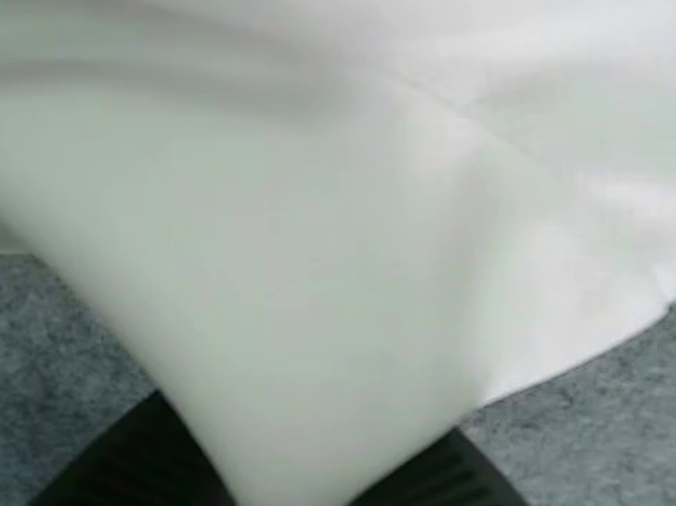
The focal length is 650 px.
Input: Point (491, 444) is less than 74 mm from camera, true?
Options: Yes | No
Output: No
Input: At what distance from the camera does point (594, 463) appear?
Options: 146 mm | 995 mm | 277 mm | 525 mm
Output: 146 mm
Input: Judge whether point (485, 451) lies more than 300 mm away from the camera.
Options: No | Yes
Output: No
Input: Given point (365, 502) and point (29, 350), return the one closer to the camera.
Options: point (29, 350) | point (365, 502)
Output: point (365, 502)
Input: Camera-to-point (36, 310) range?
Options: 88 mm | 136 mm
Output: 136 mm
Input: Estimate depth: point (507, 435).
Options: 86 mm | 51 mm | 144 mm
Output: 144 mm
